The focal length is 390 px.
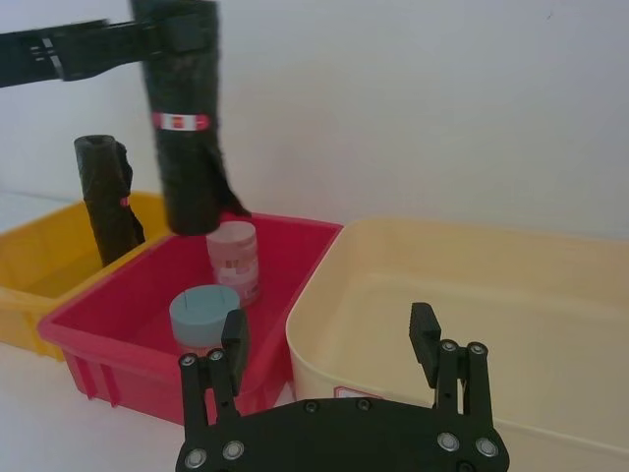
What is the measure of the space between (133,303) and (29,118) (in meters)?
0.49

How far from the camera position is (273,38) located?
0.46 m

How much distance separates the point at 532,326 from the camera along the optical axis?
37.9 cm

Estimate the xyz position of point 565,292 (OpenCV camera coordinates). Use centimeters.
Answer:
(26.2, 6.0, 40.2)

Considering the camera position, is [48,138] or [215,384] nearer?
[215,384]

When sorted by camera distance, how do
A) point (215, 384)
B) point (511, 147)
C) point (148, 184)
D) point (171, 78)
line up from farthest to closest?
point (148, 184), point (511, 147), point (171, 78), point (215, 384)

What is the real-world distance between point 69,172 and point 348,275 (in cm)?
53.9

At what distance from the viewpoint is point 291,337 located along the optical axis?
0.885ft

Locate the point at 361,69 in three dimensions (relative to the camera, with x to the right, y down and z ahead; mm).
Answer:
(52, -190, 441)

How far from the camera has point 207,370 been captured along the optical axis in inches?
5.69

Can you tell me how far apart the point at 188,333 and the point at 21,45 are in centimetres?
18.4

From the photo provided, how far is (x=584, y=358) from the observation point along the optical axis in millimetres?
343

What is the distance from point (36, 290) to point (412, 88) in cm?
47.5

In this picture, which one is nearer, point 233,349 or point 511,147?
point 233,349

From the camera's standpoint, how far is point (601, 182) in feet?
1.36

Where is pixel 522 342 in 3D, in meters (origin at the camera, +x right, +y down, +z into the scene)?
(0.194, 0.101, 0.361)

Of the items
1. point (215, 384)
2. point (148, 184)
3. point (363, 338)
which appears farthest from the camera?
point (148, 184)

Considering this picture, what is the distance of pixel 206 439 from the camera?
105 millimetres

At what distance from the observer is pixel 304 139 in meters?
0.50

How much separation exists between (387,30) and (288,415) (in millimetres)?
418

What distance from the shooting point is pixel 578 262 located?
1.272 ft

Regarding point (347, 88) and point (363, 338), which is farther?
point (347, 88)

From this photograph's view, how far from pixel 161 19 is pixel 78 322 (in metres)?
0.23
